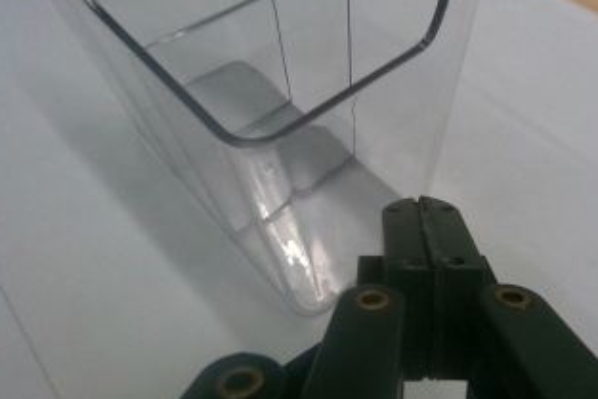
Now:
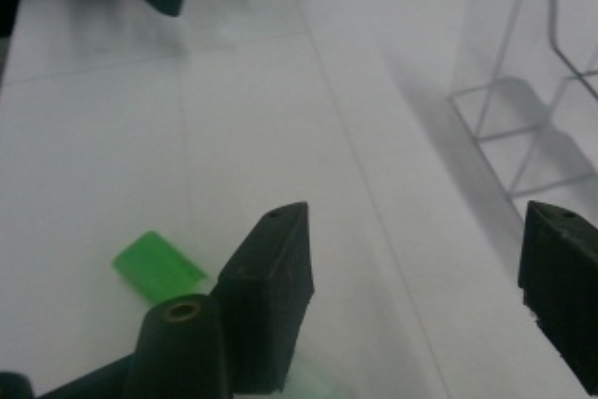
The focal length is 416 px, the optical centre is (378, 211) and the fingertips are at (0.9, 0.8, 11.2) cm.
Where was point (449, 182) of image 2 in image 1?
[145, 246]
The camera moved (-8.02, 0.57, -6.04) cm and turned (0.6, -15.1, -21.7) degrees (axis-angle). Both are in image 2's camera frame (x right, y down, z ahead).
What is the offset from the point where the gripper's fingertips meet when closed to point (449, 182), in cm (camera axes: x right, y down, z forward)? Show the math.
In image 1: (145, 246)
Lens distortion: small
With the camera's turn undone = (145, 246) rotated by (-0.6, 15.1, 21.7) degrees = (273, 186)
Disparity in x = 273 - 449 = -176 px
Pixels from centre = 273 - 378 = -105 px
Depth = (focal length × move right - pixels from centre × move ahead) / disparity = (416 × (-8.02) - (-105) × (-6.04)) / (-176) = (-3336.32 - 634.2) / (-176) = -3970.52 / (-176) = 22.6 cm
Right of the camera = (x - centre x) × depth / focal length = (449 - 378) × 22.6 / 416 = 3.9 cm
Down from the camera = (y - centre y) × depth / focal length = (182 - 211) × 22.6 / 416 = -1.6 cm
From the fingertips = (right, down, depth) - fingertips = (3.9, -1.6, 22.6) - (0.9, 0.8, 11.2) = (3.0, -2.4, 11.4) cm
Between the fingers? no
